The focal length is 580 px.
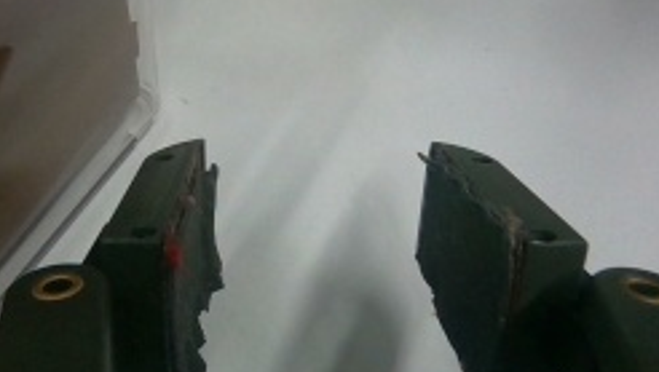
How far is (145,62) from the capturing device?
0.125 m

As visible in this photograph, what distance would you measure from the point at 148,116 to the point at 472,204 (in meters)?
0.083

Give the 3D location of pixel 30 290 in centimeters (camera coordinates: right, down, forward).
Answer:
(-3.3, 1.2, 6.1)

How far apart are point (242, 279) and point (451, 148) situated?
0.165ft

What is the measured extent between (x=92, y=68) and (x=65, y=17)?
0.014 metres

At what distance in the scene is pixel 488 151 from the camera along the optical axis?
0.492 ft

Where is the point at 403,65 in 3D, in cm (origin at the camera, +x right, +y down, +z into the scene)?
(2.0, -3.3, 16.2)

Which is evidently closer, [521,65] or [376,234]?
[376,234]

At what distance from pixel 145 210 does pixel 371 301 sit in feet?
0.205

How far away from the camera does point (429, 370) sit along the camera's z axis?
4.58 inches

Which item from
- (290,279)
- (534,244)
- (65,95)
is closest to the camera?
(534,244)

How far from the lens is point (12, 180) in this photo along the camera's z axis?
0.094 m

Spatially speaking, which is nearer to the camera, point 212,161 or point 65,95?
point 65,95

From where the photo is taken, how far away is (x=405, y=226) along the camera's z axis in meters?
0.133

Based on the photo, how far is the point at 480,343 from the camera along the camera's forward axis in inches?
3.19

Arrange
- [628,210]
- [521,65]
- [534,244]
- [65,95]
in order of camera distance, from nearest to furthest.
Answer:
[534,244], [65,95], [628,210], [521,65]

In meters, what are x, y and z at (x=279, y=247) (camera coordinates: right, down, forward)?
(-0.011, 0.013, 0.125)

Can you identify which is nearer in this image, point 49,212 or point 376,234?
point 49,212

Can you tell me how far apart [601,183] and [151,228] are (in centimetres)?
12.0

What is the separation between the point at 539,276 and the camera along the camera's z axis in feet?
0.240

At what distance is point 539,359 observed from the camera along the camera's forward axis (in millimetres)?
78

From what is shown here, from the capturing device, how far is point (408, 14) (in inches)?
6.84
